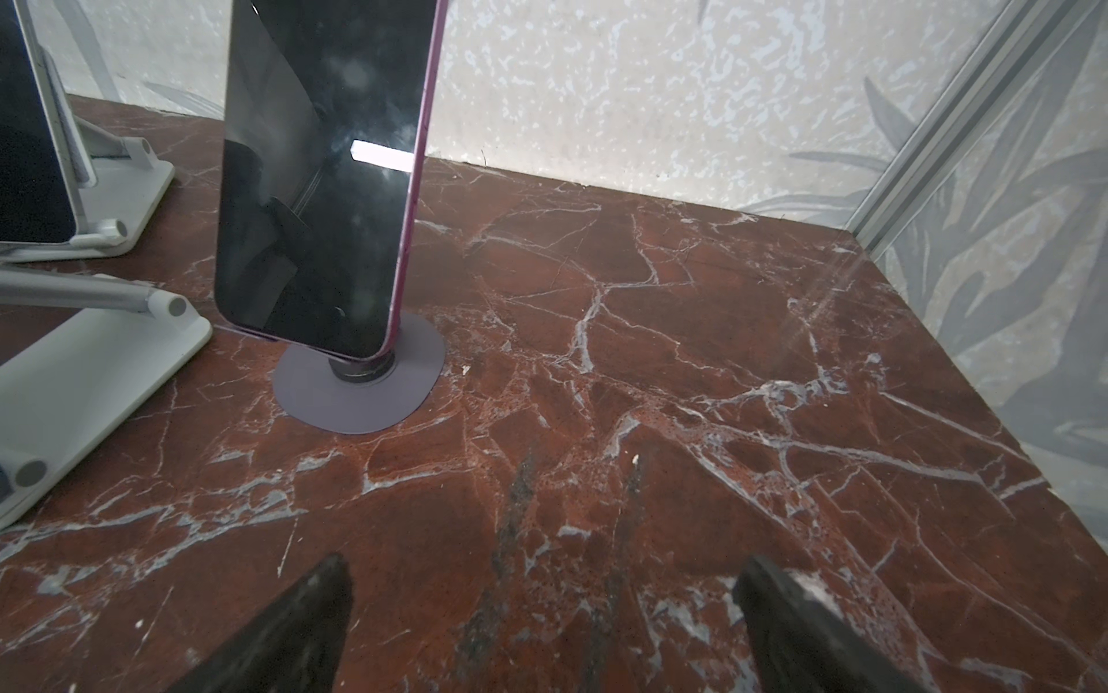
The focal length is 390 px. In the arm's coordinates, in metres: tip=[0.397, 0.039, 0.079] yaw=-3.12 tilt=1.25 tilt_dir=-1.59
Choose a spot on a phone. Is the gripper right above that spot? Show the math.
Phone: pixel (332, 66)
Where the gripper would land: (512, 639)
Error right in the picture ≈ -0.077 m
Error up in the picture ≈ 0.130 m
Picture right, in the arm's axes = (cos(yaw), sin(yaw)) = (cos(-3.12), sin(-3.12)) = (-1.000, -0.022)
Picture up, in the arm's axes = (-sin(yaw), cos(yaw)) = (0.022, -1.000)
Move = error right × picture right + error up × picture up = -0.077 × (-1.000, -0.022) + 0.130 × (0.022, -1.000) = (0.080, -0.128) m
New position = tip + move = (0.397, 0.039) + (0.080, -0.128) = (0.477, -0.089) m
Distance to move = √(0.080² + (-0.128)²) = 0.151 m
Lined up (within 0.02 m)? 0.151 ≥ 0.02, so no
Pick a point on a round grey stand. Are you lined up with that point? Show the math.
Round grey stand: pixel (336, 405)
Where the gripper would land: (512, 639)
Error right in the picture ≈ -0.092 m
Error up in the picture ≈ 0.090 m
Picture right, in the arm's axes = (cos(yaw), sin(yaw)) = (cos(-3.12), sin(-3.12)) = (-1.000, -0.022)
Picture up, in the arm's axes = (-sin(yaw), cos(yaw)) = (0.022, -1.000)
Move = error right × picture right + error up × picture up = -0.092 × (-1.000, -0.022) + 0.090 × (0.022, -1.000) = (0.094, -0.088) m
New position = tip + move = (0.397, 0.039) + (0.094, -0.088) = (0.491, -0.049) m
Distance to move = √(0.094² + (-0.088)²) = 0.129 m
Lined up (within 0.02 m)? 0.129 ≥ 0.02, so no
